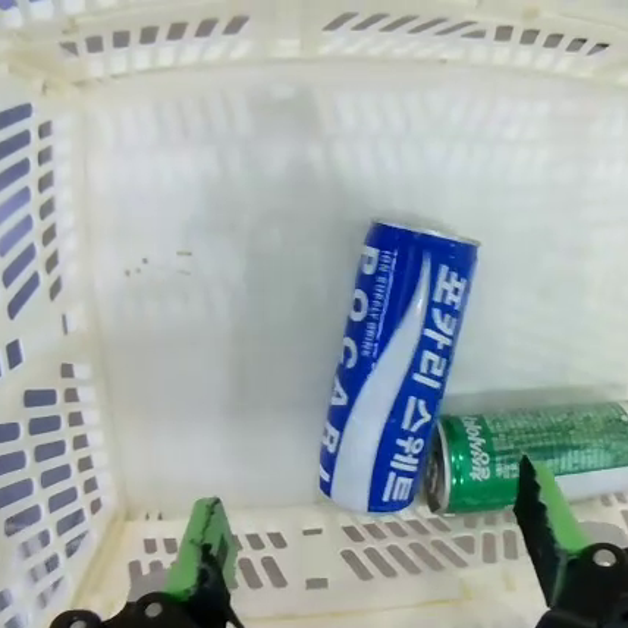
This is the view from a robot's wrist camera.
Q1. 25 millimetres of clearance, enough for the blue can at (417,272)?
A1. no

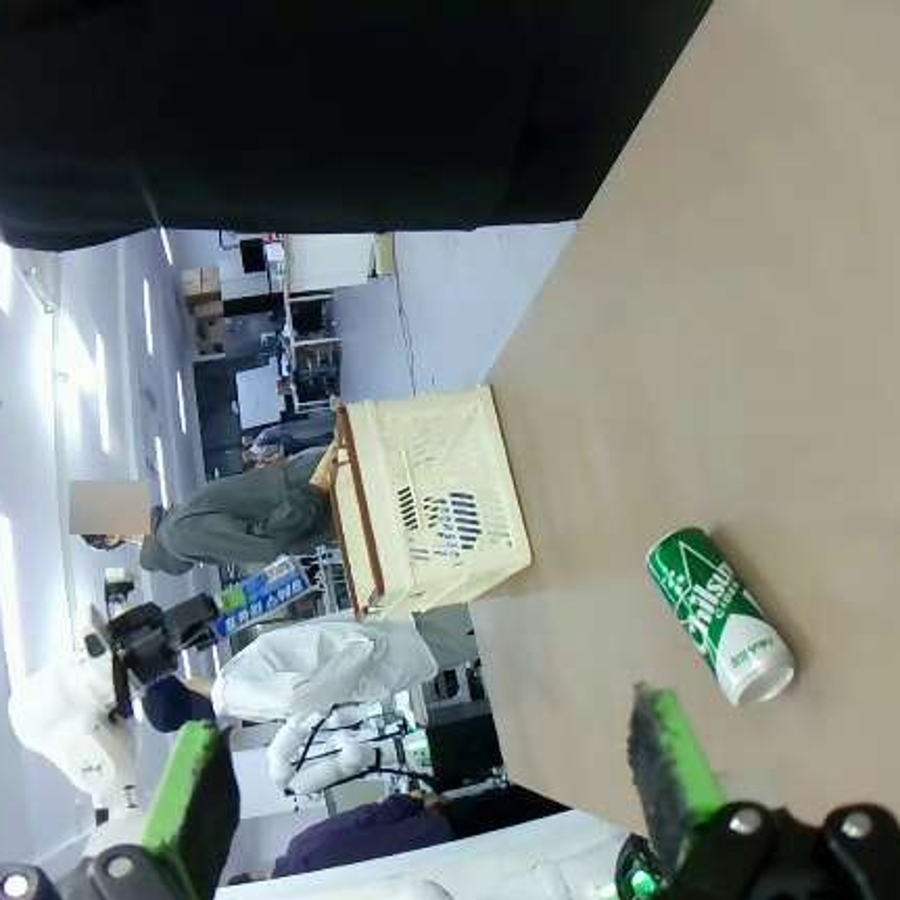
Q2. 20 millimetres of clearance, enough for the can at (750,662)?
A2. no

